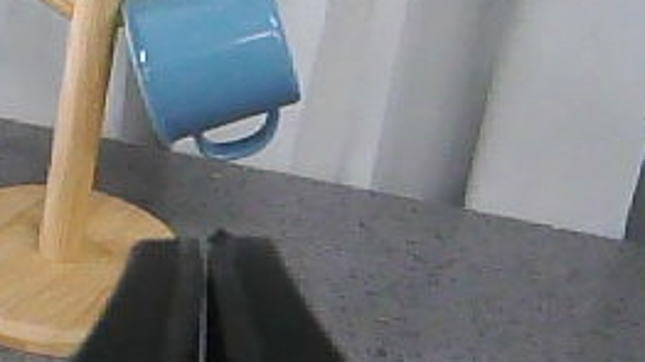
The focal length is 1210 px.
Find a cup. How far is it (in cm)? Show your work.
Position in the image: (210, 48)
Endpoints: (141, 89), (286, 49)
Size in pixels = √((286 − 141)² + (89 − 49)²) = 150 px
Physical size ≈ 6.7 cm
Depth = focal length × physical size / size in pixels = 1210 × 6.7 / 150 = 54.0 cm
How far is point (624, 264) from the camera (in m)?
0.70
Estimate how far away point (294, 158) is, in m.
0.73
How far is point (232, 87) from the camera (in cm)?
54.0
